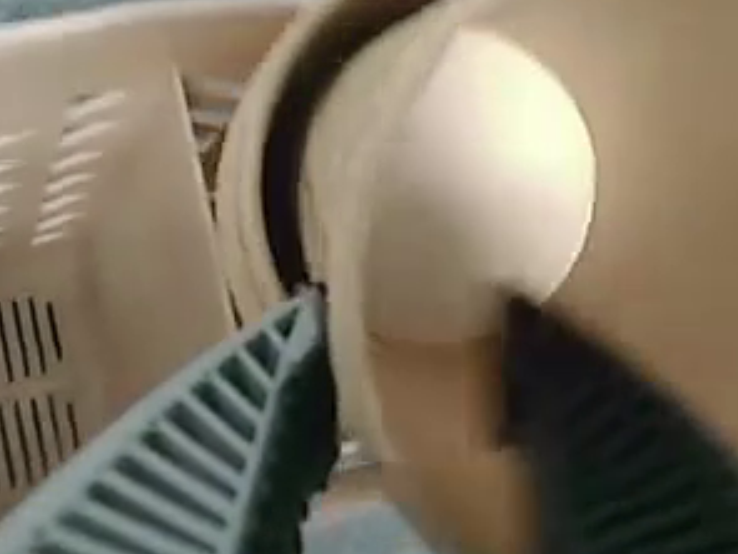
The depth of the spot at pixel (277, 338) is 13 cm.
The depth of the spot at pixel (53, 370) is 31 cm.
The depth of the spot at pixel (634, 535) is 10 cm.
